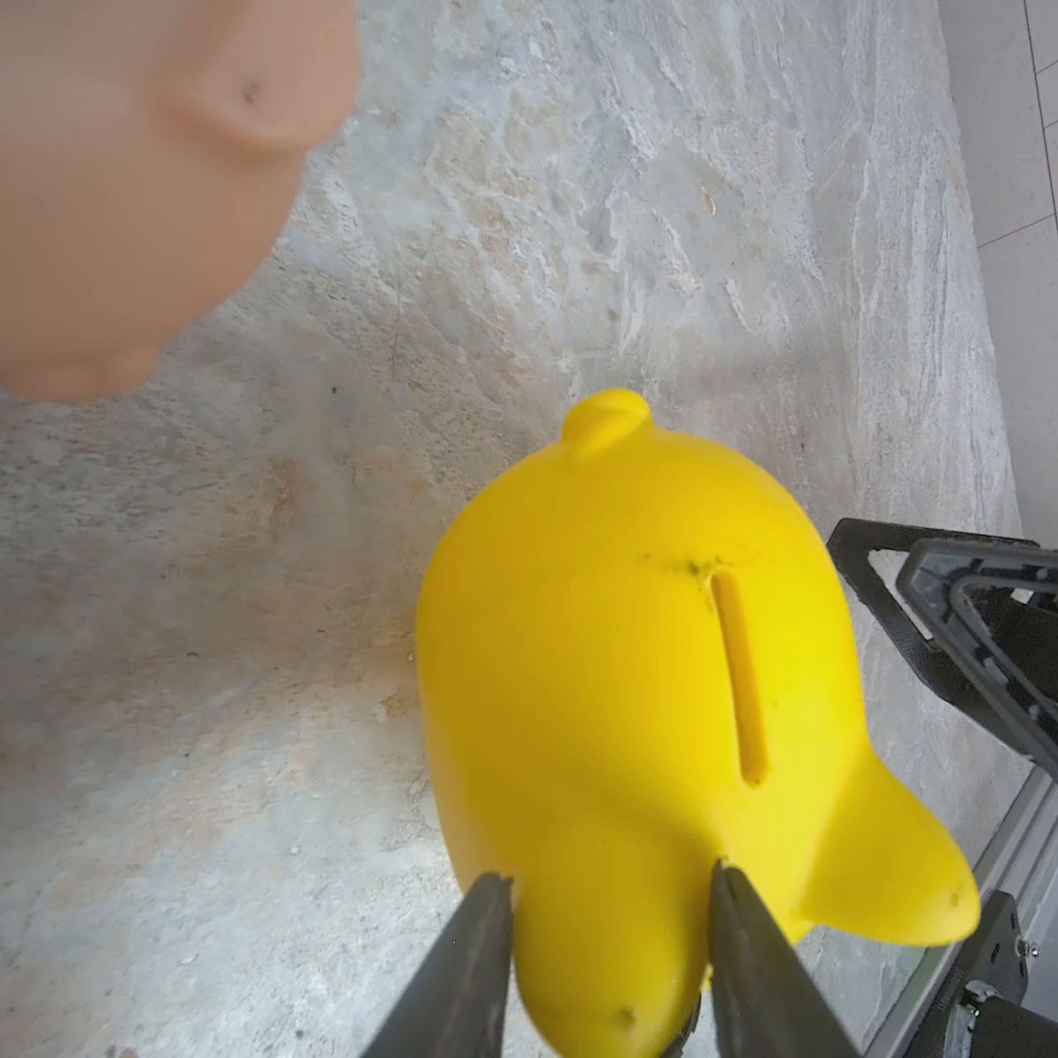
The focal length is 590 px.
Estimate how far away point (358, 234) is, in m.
0.163
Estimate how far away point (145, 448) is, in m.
0.132
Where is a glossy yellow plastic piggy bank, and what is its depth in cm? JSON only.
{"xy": [637, 655], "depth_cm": 9.4}
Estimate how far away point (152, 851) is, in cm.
12.9
